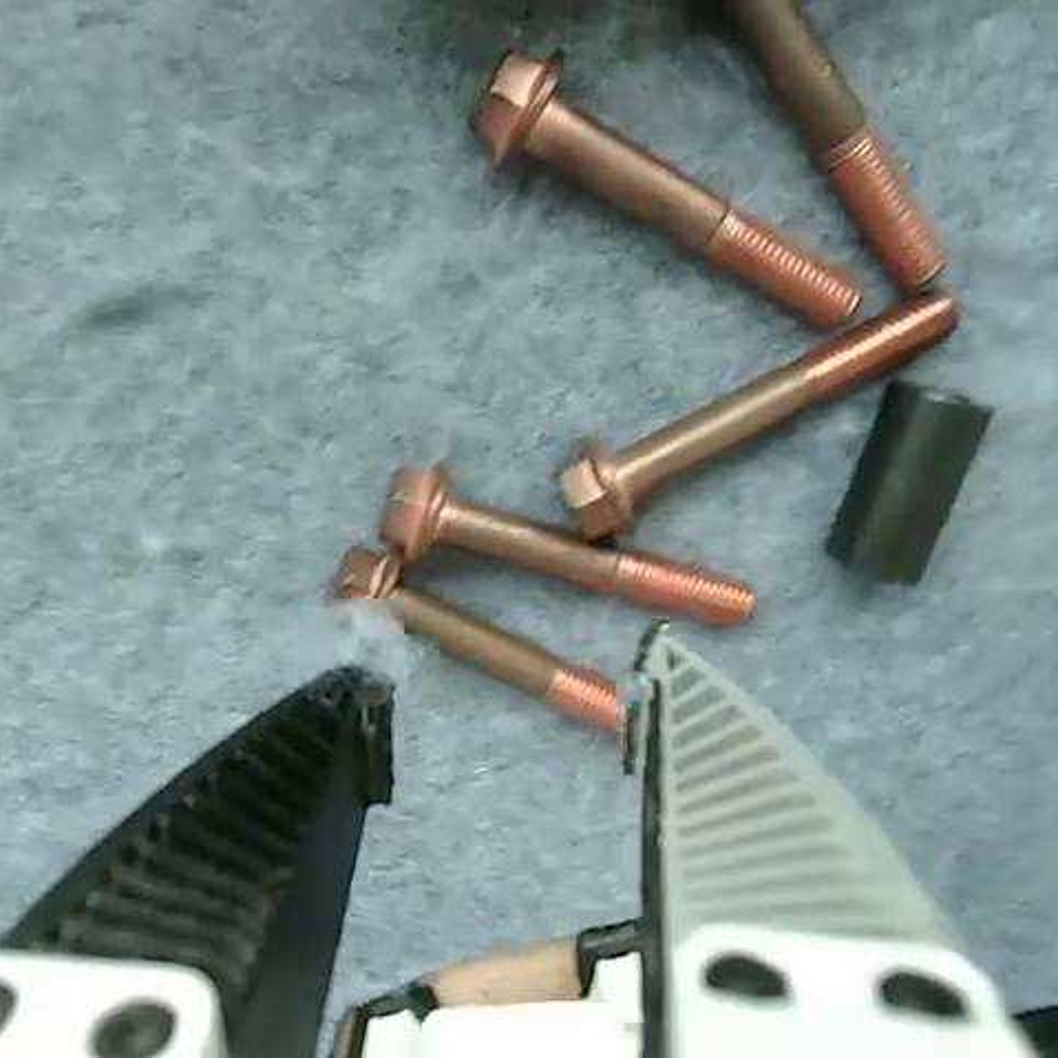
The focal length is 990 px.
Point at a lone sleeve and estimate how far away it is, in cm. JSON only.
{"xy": [911, 478], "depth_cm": 17.5}
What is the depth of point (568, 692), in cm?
19.9
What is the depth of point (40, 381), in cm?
19.2
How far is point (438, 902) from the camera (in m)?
0.224
